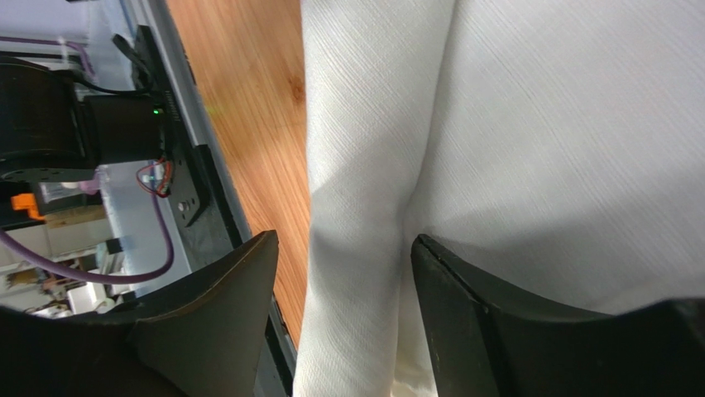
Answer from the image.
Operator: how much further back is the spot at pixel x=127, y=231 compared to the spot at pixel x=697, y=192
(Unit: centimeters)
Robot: 54.4 centimetres
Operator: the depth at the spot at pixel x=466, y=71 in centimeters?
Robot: 12.3 centimetres
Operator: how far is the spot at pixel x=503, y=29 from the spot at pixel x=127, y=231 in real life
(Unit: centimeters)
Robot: 69.2 centimetres
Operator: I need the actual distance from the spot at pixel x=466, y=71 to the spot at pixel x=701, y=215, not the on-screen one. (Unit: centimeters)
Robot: 7.5 centimetres
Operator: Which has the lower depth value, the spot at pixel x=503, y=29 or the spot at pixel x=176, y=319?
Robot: the spot at pixel x=176, y=319
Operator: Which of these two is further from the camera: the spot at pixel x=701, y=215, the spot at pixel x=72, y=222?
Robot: the spot at pixel x=72, y=222
